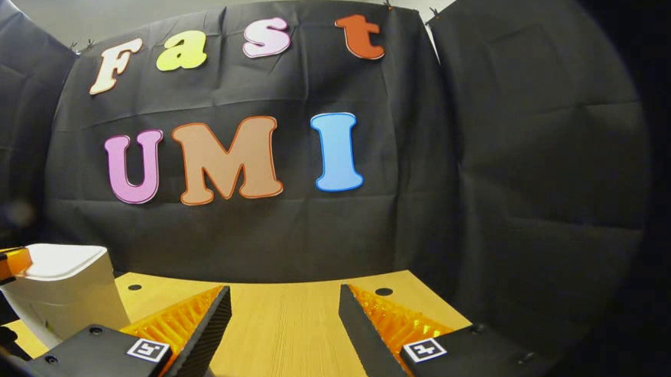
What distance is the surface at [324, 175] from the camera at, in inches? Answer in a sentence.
I'd say 31.7 in.
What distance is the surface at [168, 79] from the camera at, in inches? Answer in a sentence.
I'd say 28.8 in.
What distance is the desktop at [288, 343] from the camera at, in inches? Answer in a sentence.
I'd say 16.7 in.
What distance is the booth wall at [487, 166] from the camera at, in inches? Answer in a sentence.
I'd say 29.1 in.
